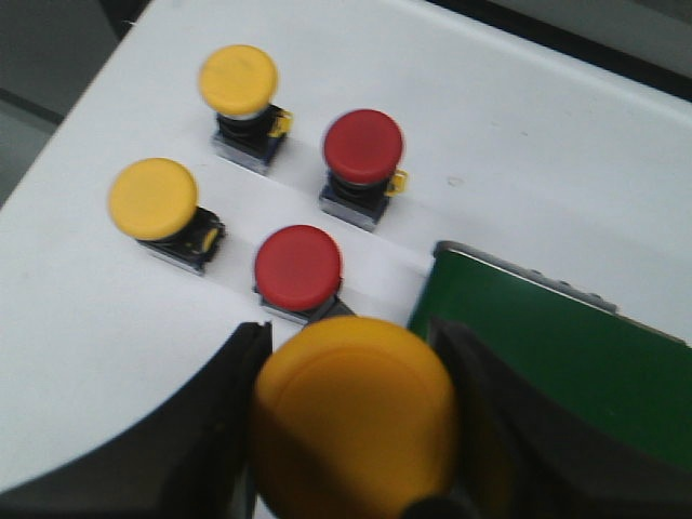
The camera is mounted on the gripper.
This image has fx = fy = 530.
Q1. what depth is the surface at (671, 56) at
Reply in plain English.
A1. The surface at (671, 56) has a depth from the camera of 33.4 cm.

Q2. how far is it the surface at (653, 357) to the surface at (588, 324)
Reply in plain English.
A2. The direct distance between the surface at (653, 357) and the surface at (588, 324) works out to 2.9 cm.

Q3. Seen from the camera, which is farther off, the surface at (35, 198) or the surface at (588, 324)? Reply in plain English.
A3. Of the surface at (35, 198) and the surface at (588, 324), the one farther from the camera is the surface at (35, 198).

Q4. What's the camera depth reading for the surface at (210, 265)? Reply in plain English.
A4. The camera is separated from the surface at (210, 265) by 30.0 cm.

